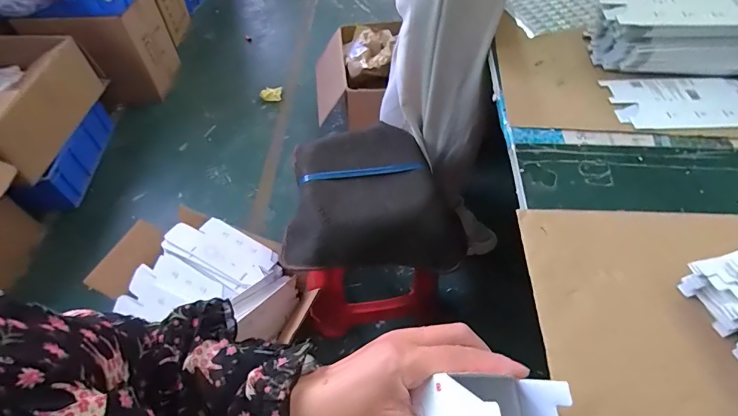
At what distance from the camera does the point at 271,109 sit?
182.0cm

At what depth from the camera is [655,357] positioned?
39.7 cm

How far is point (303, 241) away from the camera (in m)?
0.831

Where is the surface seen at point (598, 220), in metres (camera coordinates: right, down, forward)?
(0.283, 0.015, 0.489)

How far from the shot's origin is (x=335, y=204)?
0.850 metres

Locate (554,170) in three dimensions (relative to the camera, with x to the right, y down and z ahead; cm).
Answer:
(25.8, -5.2, 55.3)

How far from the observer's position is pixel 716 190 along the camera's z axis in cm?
52.8

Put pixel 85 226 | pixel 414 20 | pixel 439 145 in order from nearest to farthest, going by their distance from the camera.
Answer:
1. pixel 414 20
2. pixel 439 145
3. pixel 85 226

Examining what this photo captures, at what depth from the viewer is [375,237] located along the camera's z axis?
2.724ft

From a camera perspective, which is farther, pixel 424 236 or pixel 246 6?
pixel 246 6

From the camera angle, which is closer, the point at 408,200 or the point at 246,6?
the point at 408,200

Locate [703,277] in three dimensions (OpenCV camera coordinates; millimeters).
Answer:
(329, 69, 391)

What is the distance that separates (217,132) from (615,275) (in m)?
1.615

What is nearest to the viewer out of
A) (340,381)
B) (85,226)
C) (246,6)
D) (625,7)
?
(340,381)

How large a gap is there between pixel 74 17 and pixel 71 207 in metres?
0.721

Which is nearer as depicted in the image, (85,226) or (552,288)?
(552,288)

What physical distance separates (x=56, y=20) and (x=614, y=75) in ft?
6.149

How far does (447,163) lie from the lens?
103.8 cm

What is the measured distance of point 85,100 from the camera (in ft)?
4.734

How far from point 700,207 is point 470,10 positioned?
0.452 m

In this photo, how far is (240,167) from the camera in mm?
1621

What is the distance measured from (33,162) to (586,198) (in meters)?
1.634

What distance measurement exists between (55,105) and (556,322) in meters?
1.662
